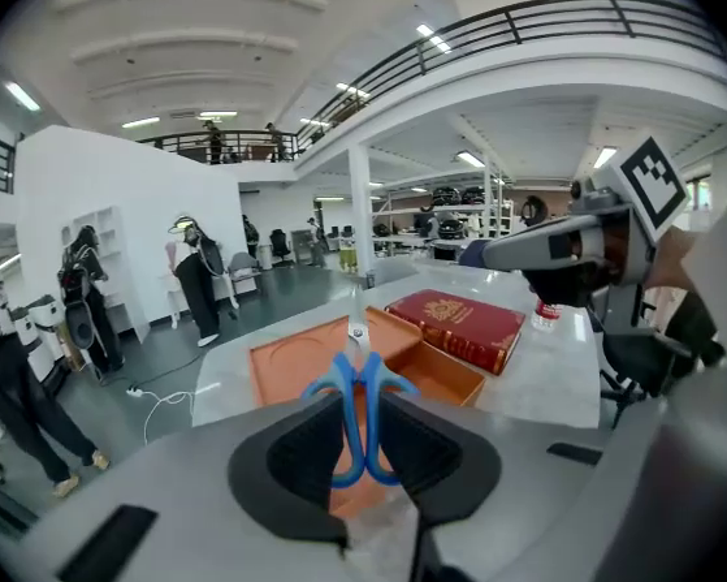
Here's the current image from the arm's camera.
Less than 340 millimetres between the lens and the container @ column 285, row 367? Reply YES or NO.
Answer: YES
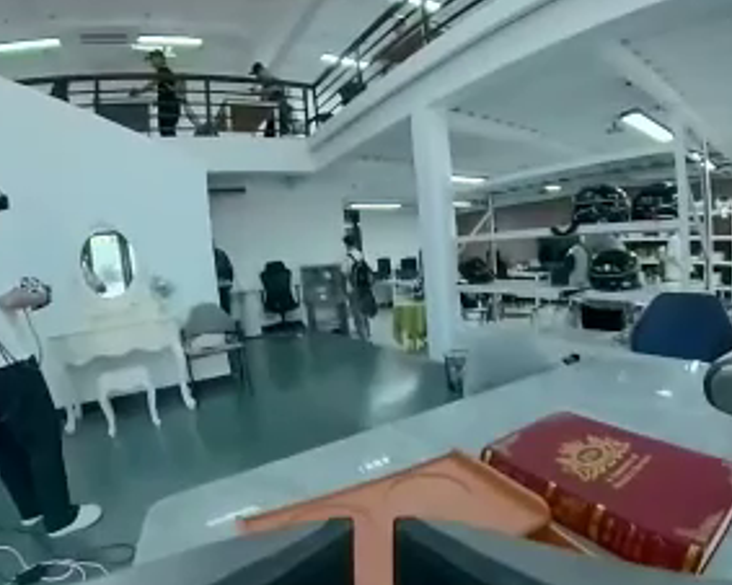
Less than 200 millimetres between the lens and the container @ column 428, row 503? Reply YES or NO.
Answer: NO
